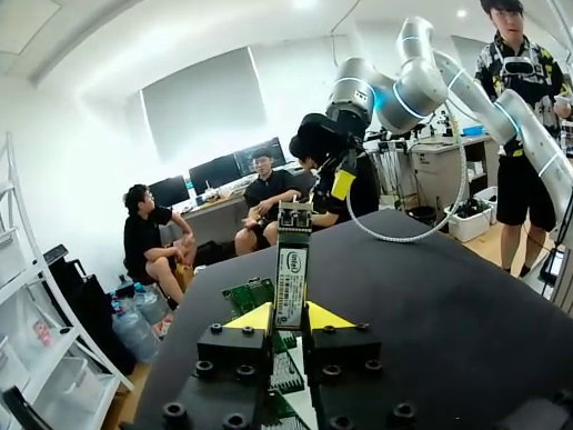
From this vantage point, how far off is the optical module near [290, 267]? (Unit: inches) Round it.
4 in.
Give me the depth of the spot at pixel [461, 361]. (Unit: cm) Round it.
19 cm.
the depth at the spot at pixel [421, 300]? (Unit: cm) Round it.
32 cm.
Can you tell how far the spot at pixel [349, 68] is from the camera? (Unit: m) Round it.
0.43 m.
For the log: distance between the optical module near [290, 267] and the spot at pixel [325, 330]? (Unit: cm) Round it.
4 cm.
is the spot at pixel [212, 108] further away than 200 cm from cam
Yes.
